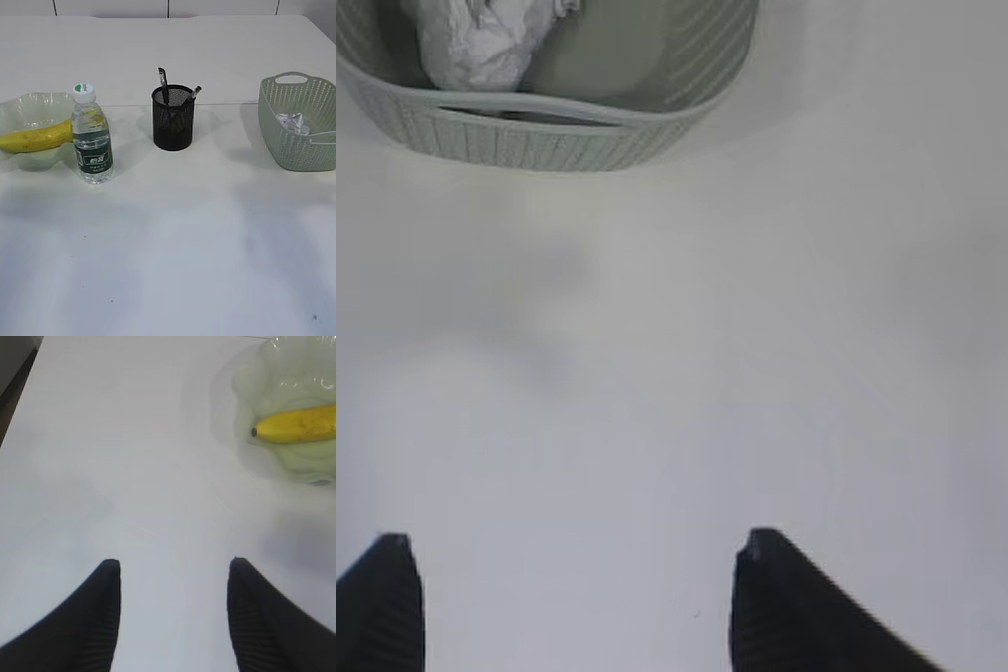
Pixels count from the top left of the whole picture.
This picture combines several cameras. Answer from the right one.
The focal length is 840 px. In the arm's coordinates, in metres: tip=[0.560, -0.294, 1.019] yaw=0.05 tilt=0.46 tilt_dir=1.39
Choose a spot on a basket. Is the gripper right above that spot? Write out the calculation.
Basket: at (547, 129)
Spot straight below the gripper: (502, 450)
Error right in the picture: about 0.013 m
Error up in the picture: about 0.115 m
Picture right, in the arm's axes = (cos(yaw), sin(yaw)) = (cos(0.05), sin(0.05)) = (0.999, 0.050)
Picture up, in the arm's axes = (-sin(yaw), cos(yaw)) = (-0.050, 0.999)
Move = error right * picture right + error up * picture up = 0.013 * (0.999, 0.050) + 0.115 * (-0.050, 0.999) = (0.007, 0.116) m
Goal = tip + move = (0.560, -0.294) + (0.007, 0.116) = (0.567, -0.178) m
Distance to move = sqrt(0.007^2 + 0.116^2) = 0.116 m
Lined up (within 0.02 m)? 0.116 >= 0.02, so no
